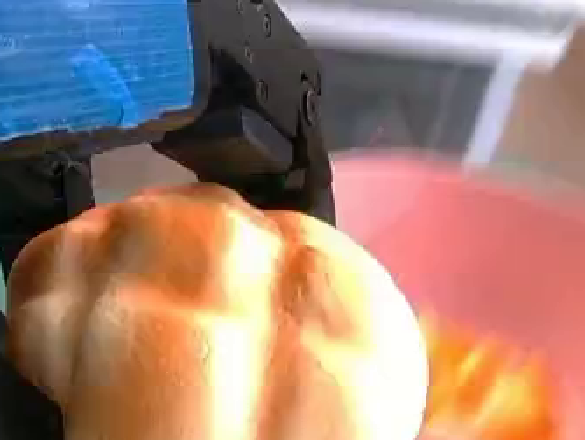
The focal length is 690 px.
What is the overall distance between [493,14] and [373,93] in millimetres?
226

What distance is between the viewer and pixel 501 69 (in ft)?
3.860

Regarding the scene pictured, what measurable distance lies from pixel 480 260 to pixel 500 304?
2.3cm

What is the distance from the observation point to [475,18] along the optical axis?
1.118 meters

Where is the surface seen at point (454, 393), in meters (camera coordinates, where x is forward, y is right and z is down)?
(0.264, 0.059, 0.064)

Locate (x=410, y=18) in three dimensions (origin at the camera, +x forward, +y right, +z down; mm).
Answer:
(1112, 181, -315)

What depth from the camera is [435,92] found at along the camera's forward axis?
1.238 metres

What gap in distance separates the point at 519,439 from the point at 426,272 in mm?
116

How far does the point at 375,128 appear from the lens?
127.2 centimetres

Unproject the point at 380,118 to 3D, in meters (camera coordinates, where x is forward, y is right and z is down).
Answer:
(1.259, 0.153, -0.181)

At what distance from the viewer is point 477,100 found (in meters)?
1.239

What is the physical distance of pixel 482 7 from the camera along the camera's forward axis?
110.6cm

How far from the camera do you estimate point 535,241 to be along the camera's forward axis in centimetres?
34.2

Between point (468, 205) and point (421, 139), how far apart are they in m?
0.968

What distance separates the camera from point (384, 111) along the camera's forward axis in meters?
1.253

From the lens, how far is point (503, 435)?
0.826 ft
